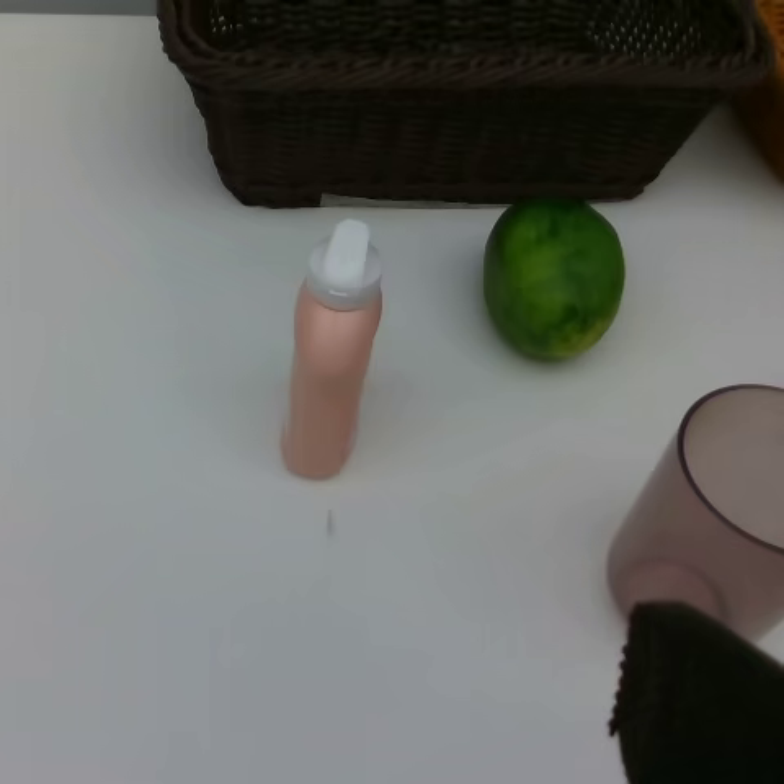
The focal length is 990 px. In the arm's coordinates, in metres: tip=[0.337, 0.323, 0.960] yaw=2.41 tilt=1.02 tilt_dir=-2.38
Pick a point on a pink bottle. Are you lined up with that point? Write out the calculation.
Pink bottle: pixel (329, 369)
Spot straight below the gripper: below the image
Gap right in the image ~ 0.042 m
Gap up in the image ~ 0.175 m
Image right, in the arm's axes = (cos(yaw), sin(yaw)) = (cos(2.41), sin(2.41)) = (-0.744, 0.668)
Image up, in the arm's axes = (-sin(yaw), cos(yaw)) = (-0.668, -0.744)
Move = gap right * image right + gap up * image up = 0.042 * (-0.744, 0.668) + 0.175 * (-0.668, -0.744) = (-0.148, -0.102) m
Target = tip + move = (0.337, 0.323) + (-0.148, -0.102) = (0.189, 0.221) m
Distance to move = sqrt((-0.148)**2 + (-0.102)**2) = 0.180 m
Lined up (within 0.02 m)? 0.180 >= 0.02, so no
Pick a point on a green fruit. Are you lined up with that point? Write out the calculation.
Green fruit: pixel (554, 278)
Spot straight below the gripper: below the image
Gap right in the image ~ 0.150 m
Gap up in the image ~ 0.249 m
Image right, in the arm's axes = (cos(yaw), sin(yaw)) = (cos(2.41), sin(2.41)) = (-0.744, 0.668)
Image up, in the arm's axes = (-sin(yaw), cos(yaw)) = (-0.668, -0.744)
Move = gap right * image right + gap up * image up = 0.150 * (-0.744, 0.668) + 0.249 * (-0.668, -0.744) = (-0.278, -0.085) m
Target = tip + move = (0.337, 0.323) + (-0.278, -0.085) = (0.059, 0.238) m
Distance to move = sqrt((-0.278)**2 + (-0.085)**2) = 0.291 m
Lined up (within 0.02 m)? 0.291 >= 0.02, so no
